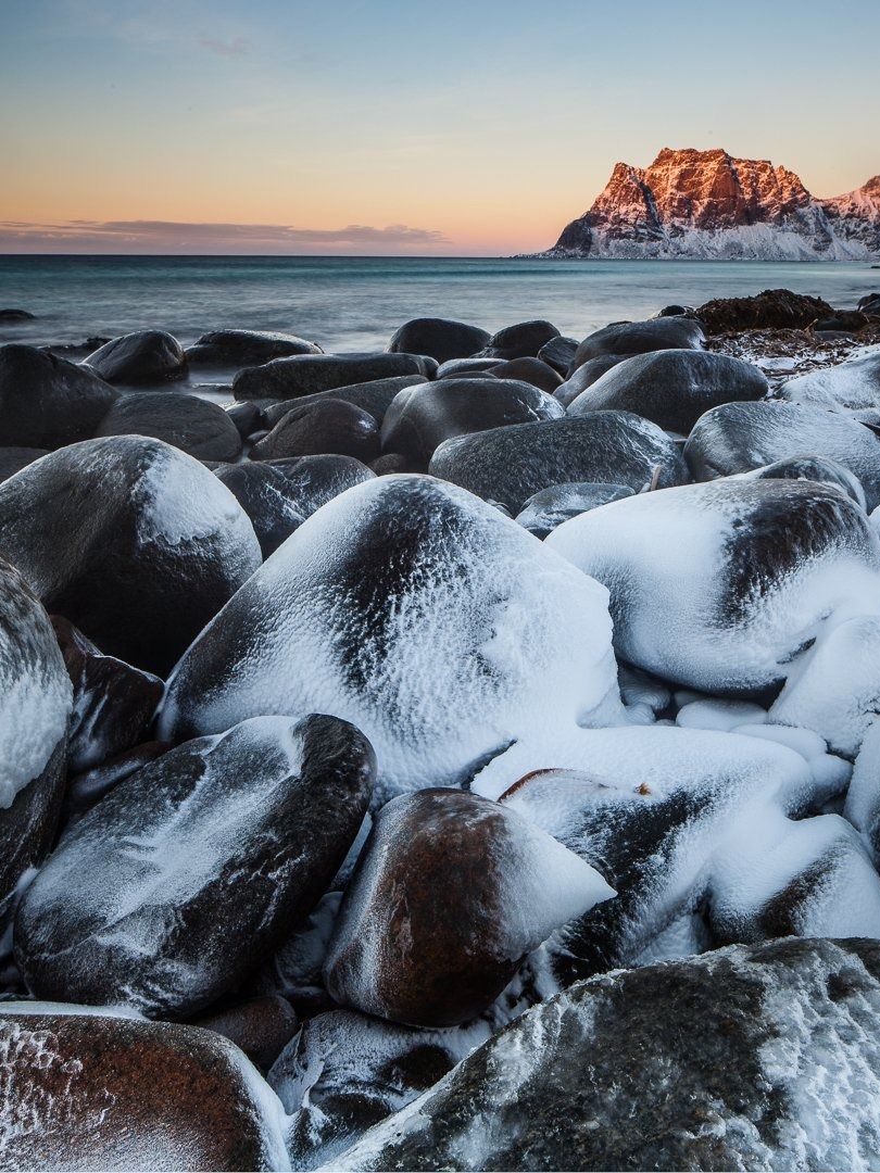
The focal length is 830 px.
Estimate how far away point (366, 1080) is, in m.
1.169
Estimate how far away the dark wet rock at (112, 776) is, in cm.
164.2
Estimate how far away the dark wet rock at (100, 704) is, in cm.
174.1
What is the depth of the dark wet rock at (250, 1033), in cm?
123.2
